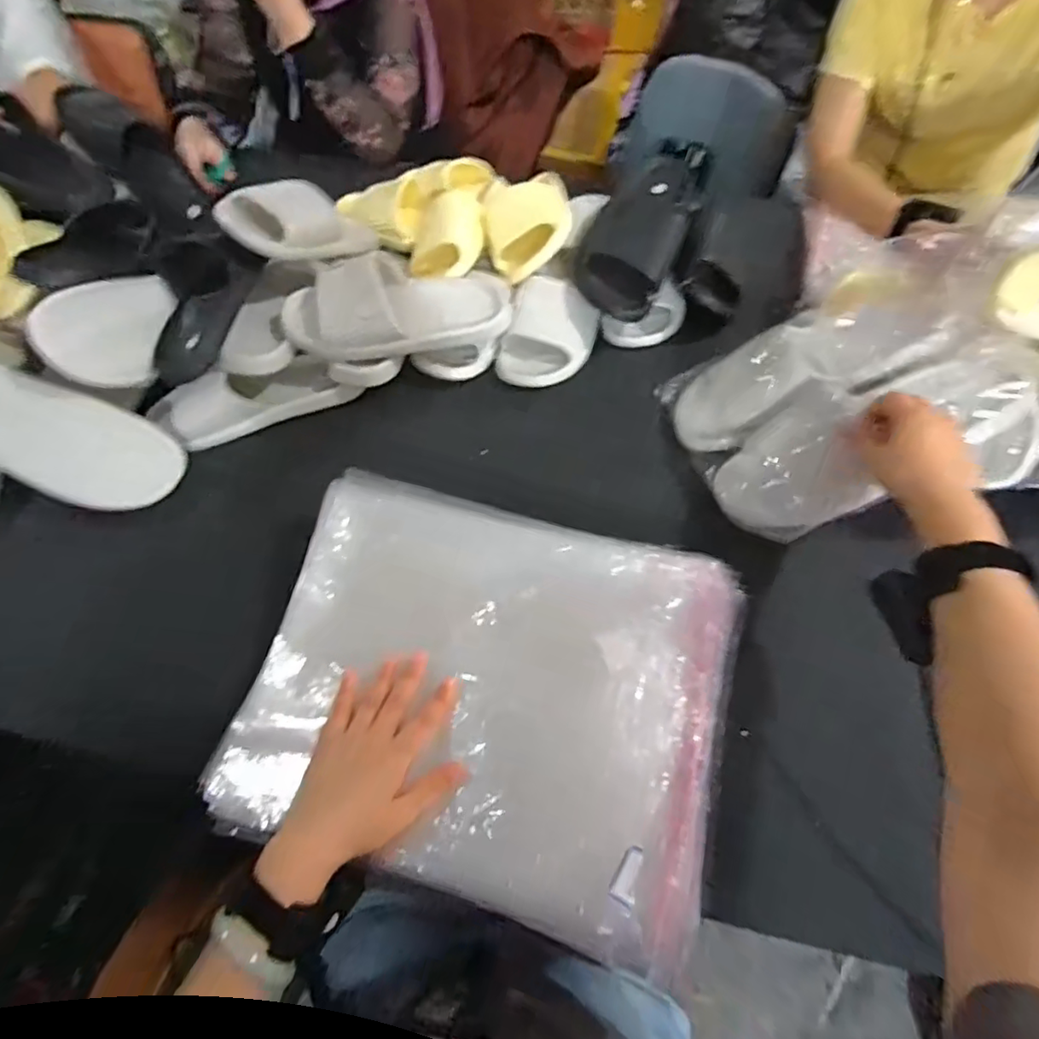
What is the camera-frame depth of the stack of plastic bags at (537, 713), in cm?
48.9
